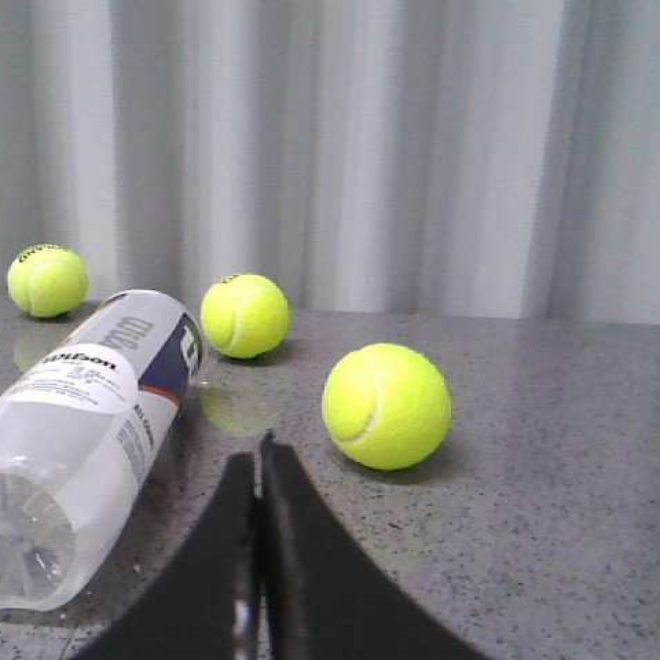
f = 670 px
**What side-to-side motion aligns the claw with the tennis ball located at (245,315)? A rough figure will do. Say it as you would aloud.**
left six millimetres

